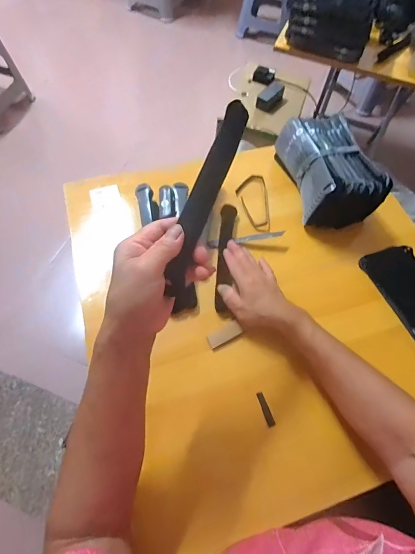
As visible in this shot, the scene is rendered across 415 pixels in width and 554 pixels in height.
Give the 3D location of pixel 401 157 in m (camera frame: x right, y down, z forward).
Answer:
(0.759, -0.465, 1.320)

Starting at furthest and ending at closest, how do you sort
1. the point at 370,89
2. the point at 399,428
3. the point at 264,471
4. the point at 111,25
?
1. the point at 111,25
2. the point at 370,89
3. the point at 264,471
4. the point at 399,428

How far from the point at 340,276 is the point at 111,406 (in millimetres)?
422

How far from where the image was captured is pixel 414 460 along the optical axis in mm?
341

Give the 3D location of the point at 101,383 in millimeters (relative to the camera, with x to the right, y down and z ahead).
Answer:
(-92, 92, 291)

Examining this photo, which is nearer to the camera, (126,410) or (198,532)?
(126,410)

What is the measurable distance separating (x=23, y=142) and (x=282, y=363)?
1452 mm

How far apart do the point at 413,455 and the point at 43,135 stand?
5.337 ft

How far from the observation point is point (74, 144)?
58.41 inches

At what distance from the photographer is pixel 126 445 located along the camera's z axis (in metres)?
0.31

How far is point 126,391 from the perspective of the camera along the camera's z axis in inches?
11.91

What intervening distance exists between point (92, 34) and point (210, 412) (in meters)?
2.57

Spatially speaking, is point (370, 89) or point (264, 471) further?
point (370, 89)

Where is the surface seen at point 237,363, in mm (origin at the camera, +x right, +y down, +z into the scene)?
(42, 120, 470)

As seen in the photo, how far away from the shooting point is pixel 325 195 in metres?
0.53

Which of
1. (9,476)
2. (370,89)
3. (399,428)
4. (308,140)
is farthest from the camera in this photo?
(370,89)

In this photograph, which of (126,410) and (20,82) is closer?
(126,410)

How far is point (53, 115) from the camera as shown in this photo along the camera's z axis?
1474 mm

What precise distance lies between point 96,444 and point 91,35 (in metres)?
2.62

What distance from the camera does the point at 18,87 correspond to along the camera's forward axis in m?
1.35

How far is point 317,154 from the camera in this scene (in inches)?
22.67

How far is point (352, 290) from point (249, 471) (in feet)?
1.04

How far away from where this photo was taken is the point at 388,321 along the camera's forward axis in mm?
520
